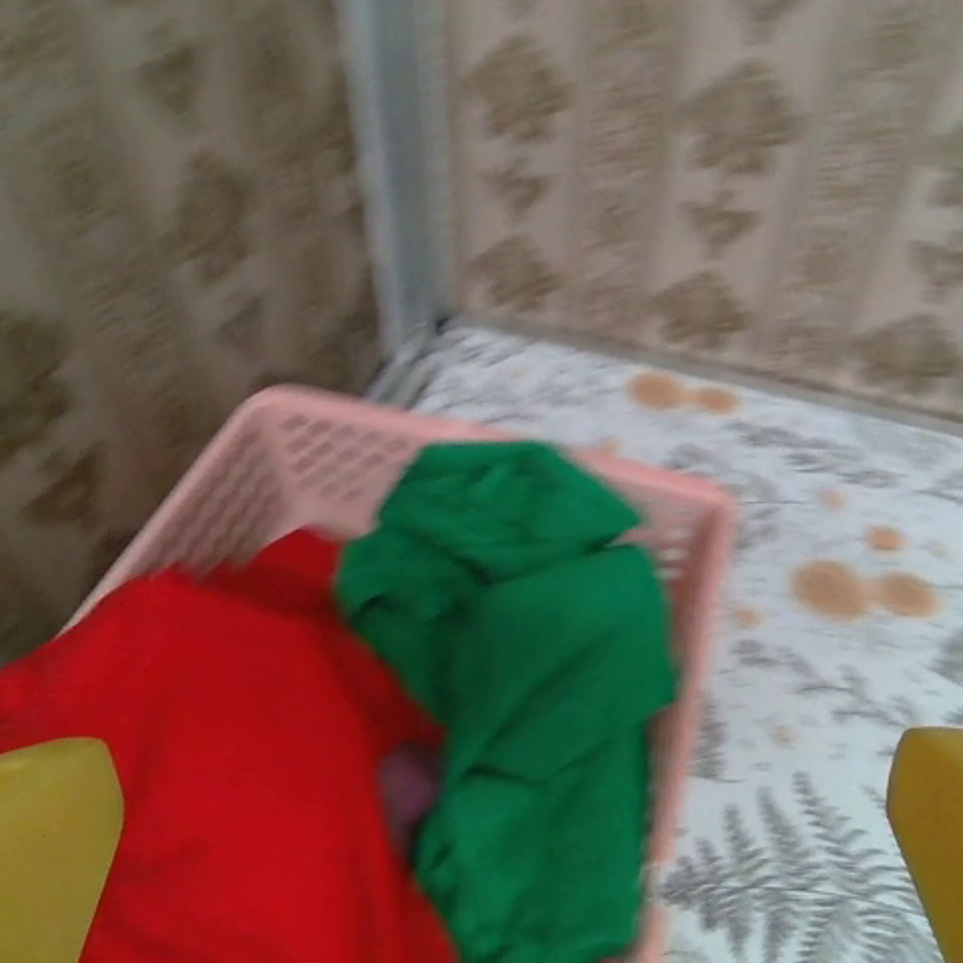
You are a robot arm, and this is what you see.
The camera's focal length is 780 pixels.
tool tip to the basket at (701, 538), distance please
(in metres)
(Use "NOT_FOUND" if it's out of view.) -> Something like 0.291 metres.
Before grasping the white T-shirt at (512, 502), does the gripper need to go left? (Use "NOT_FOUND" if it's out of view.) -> NOT_FOUND
